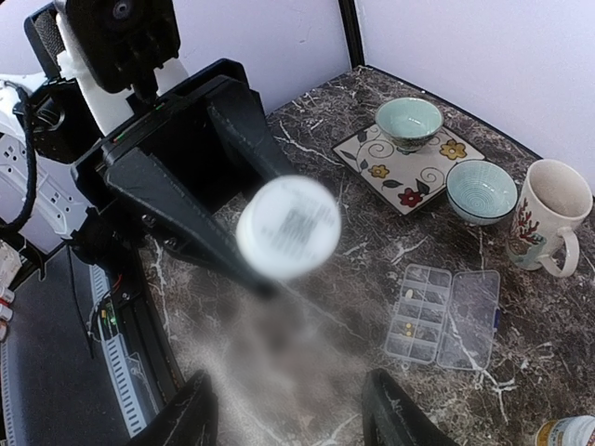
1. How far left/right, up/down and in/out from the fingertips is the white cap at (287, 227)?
0 centimetres to the left, 5 centimetres up, 1 centimetre forward
